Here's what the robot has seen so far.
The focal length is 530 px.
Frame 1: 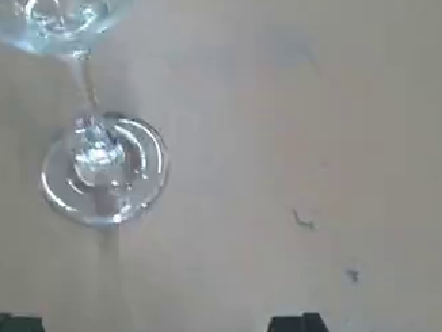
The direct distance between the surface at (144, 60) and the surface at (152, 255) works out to 5.2 inches.
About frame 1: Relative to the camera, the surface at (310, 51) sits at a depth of 13.0 inches.
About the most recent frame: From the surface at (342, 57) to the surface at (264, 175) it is 4.0 inches.
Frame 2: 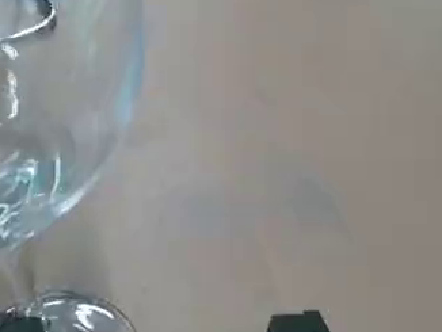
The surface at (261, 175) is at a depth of 10.5 inches.
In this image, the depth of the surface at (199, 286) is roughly 8.5 inches.
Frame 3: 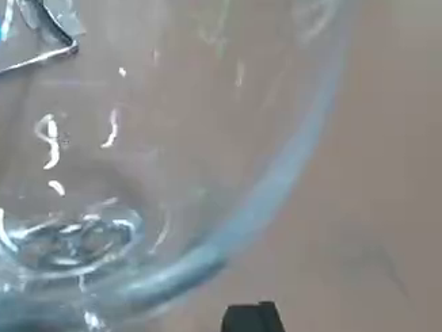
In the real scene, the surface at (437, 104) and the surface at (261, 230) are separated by 6.2 inches, point to point.
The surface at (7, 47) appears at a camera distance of 11.9 inches.
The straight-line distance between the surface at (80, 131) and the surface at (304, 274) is 5.1 inches.
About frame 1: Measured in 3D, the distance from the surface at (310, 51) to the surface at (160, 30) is 3.8 inches.
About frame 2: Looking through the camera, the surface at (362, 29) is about 14.8 inches away.
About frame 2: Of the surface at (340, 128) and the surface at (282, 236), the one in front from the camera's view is the surface at (282, 236).
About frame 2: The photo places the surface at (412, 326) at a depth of 8.3 inches.
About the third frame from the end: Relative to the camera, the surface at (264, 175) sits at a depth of 10.9 inches.
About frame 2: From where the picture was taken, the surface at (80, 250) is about 8.9 inches away.
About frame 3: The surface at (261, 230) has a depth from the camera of 9.2 inches.
